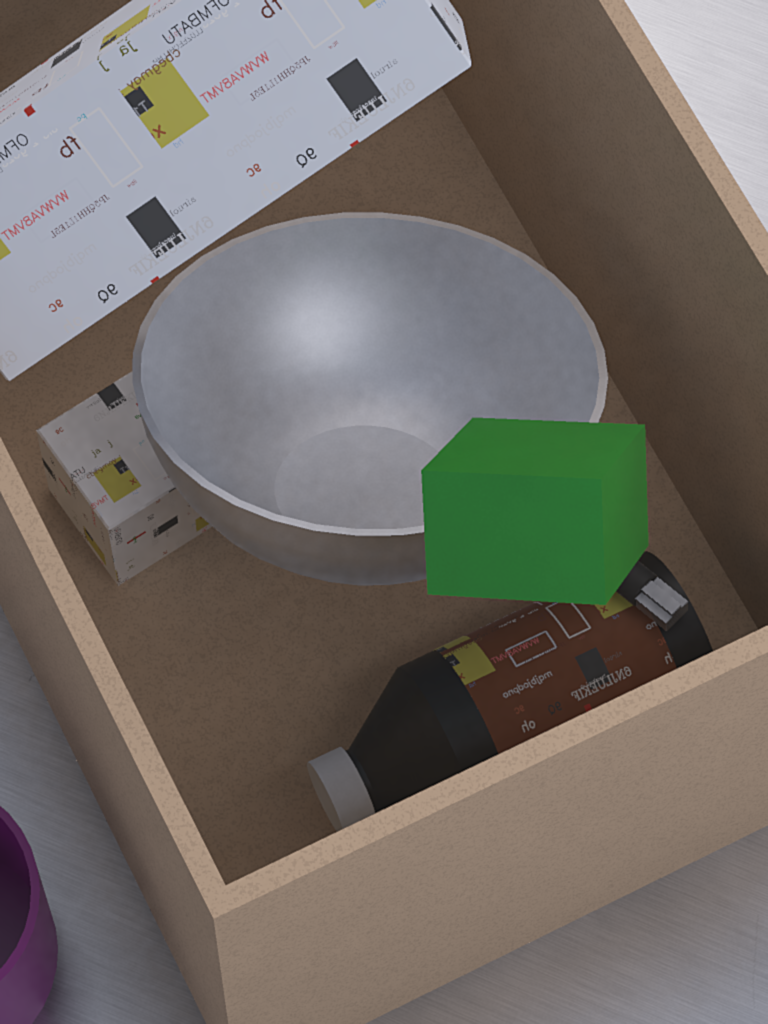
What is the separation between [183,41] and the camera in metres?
1.046

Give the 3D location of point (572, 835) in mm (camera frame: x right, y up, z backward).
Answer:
(63, -108, -1091)

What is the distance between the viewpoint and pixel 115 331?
1289 millimetres

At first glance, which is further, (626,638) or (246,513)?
(626,638)

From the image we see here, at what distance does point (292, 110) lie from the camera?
105.5 cm

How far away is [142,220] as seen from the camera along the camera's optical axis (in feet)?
3.497

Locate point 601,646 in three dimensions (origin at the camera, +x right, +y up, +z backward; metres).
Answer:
(0.078, -0.048, -1.172)

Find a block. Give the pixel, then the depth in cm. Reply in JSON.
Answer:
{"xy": [535, 510], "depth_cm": 102.4}

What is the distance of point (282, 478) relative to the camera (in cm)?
119.1

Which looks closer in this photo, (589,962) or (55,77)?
(55,77)

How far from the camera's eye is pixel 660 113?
1.089 m

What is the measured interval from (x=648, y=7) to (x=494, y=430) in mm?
345

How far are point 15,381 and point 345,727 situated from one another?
192 mm

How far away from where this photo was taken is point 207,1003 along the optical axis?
1.139 meters

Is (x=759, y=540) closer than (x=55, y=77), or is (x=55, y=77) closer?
(x=55, y=77)

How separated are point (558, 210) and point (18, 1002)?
1.186 feet

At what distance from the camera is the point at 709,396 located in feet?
3.851

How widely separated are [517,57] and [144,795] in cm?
34.8
